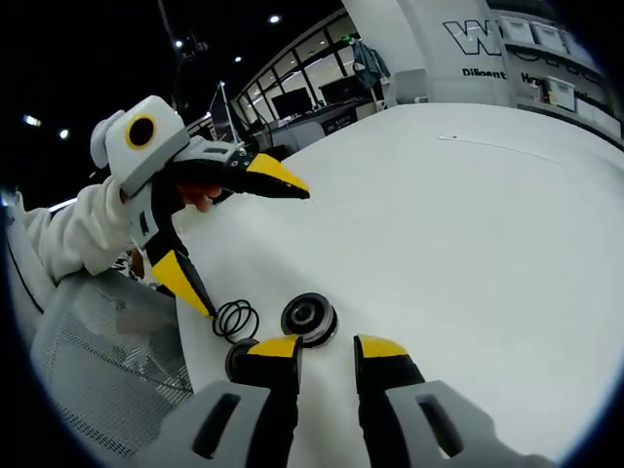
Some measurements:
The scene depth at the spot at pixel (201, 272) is 29.3 centimeters.
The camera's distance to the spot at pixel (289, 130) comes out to 215.7 centimeters.
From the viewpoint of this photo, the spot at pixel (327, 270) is 19.8 centimeters away.
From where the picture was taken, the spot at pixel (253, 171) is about 13.2 centimeters away.
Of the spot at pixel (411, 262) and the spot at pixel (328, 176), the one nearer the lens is the spot at pixel (411, 262).
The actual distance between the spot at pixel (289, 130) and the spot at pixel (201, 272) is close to 230.1 centimeters.
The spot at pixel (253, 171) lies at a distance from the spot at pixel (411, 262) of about 14.6 centimeters.
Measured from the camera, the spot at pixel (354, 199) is 28.2 centimeters away.
